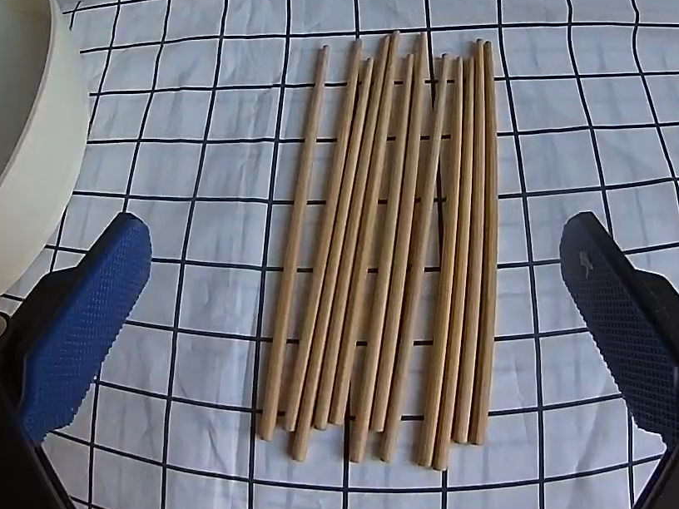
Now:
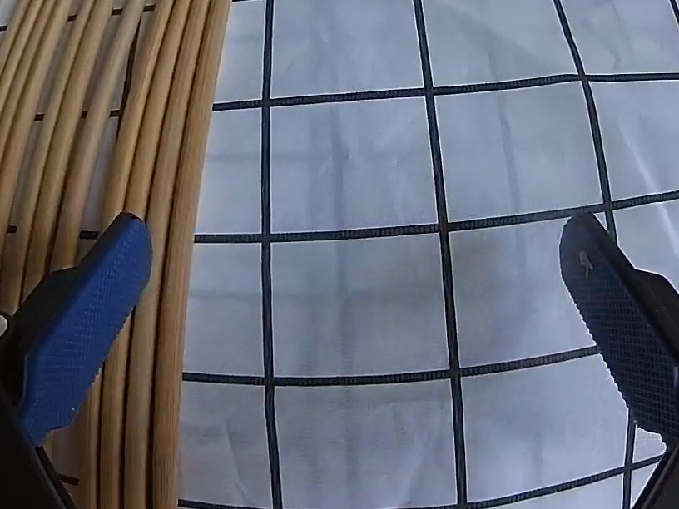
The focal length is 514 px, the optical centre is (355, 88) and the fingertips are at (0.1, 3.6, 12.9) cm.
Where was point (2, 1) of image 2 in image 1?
[321, 120]
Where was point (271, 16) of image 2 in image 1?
[519, 145]
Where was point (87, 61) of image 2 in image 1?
[413, 167]
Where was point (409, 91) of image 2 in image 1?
[594, 188]
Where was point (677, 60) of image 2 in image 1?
out of view
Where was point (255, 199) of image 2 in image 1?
[524, 247]
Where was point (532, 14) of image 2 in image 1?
[650, 144]
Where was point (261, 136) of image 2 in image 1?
[523, 213]
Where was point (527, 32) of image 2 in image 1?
[648, 155]
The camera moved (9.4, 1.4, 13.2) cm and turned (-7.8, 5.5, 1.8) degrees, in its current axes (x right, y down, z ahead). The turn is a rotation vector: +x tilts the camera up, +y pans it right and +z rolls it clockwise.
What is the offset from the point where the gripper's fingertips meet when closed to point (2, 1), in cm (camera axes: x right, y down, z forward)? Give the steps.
Match in image 1: (321, 120)
Lens distortion: too large to triangulate
Depth by eye ≈ 17.3 cm
Right of the camera ≈ -14.6 cm
Down from the camera ≈ -3.6 cm
From the fingertips = (right, down, depth) - fingertips = (-14.6, -3.6, 17.3) - (0.1, 3.6, 12.9) = (-14.7, -7.2, 4.4) cm
Between the fingers? no
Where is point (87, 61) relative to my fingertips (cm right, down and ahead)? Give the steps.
Match in image 1: (413, 167)
Lens distortion: too large to triangulate
Depth by eye ≈ 15.3 cm
Right of the camera ≈ -8.9 cm
Down from the camera ≈ -0.9 cm
From the fingertips = (right, down, depth) - fingertips = (-8.9, -0.9, 15.3) - (0.1, 3.6, 12.9) = (-9.0, -4.5, 2.4) cm
Between the fingers? no
